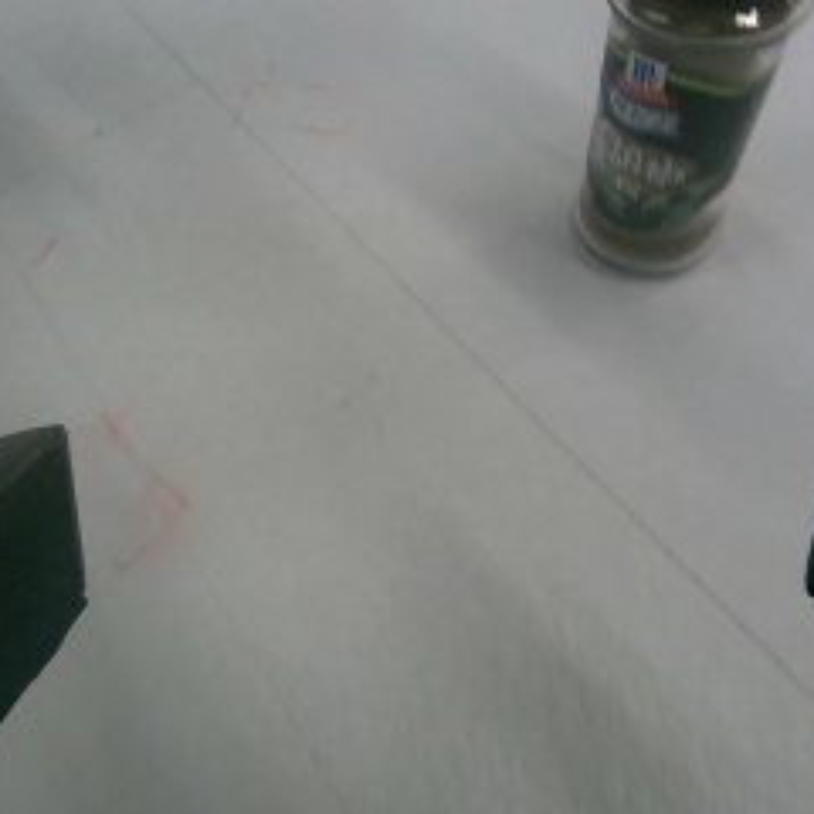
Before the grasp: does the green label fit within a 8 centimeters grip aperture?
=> yep
